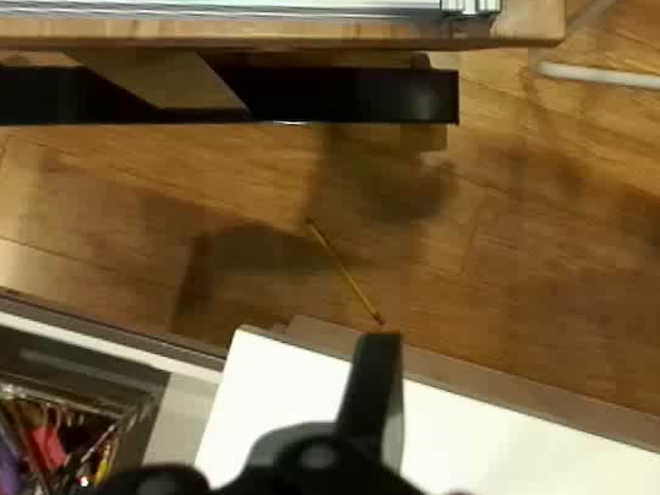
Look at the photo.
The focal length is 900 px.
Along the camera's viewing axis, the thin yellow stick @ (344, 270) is 130 centimeters out.
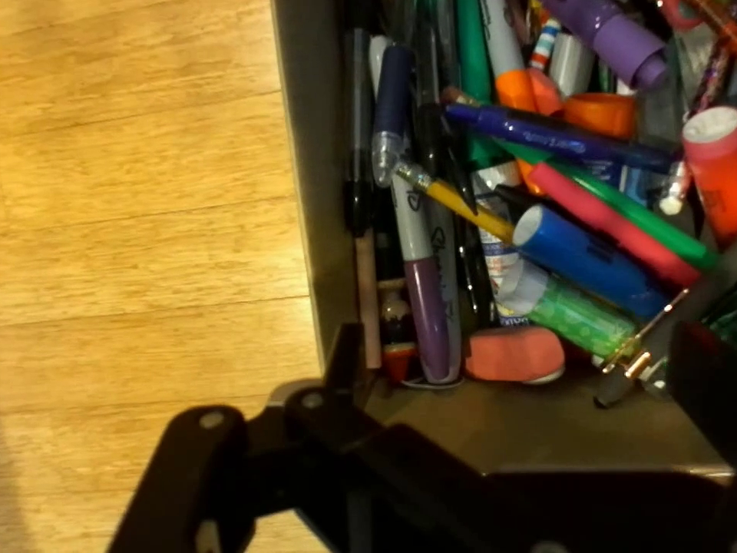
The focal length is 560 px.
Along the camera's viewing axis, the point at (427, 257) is 22 centimeters out.
